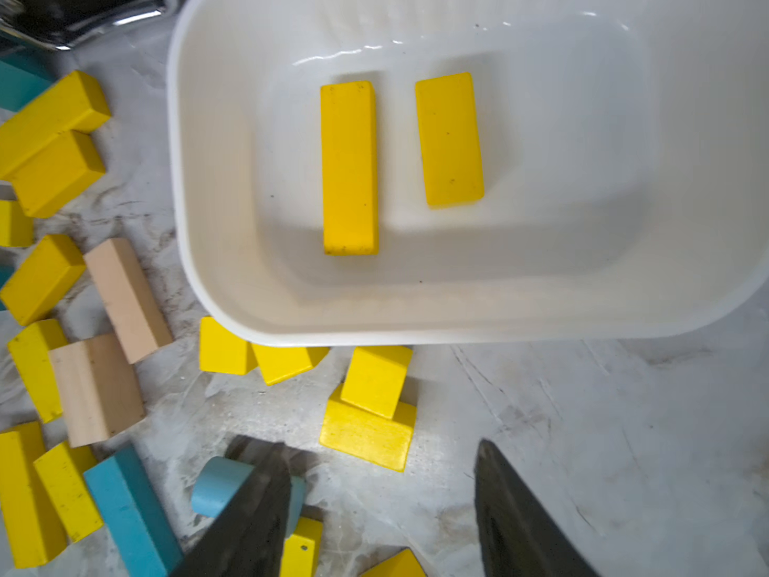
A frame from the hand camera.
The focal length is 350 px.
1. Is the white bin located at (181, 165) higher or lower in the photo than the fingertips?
higher
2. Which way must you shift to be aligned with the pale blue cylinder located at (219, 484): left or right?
left
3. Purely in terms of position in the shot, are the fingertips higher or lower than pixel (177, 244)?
lower
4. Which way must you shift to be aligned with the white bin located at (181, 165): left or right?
left
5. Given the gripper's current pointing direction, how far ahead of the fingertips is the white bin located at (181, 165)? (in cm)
9.8
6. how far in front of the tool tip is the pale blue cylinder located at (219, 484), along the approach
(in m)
0.068
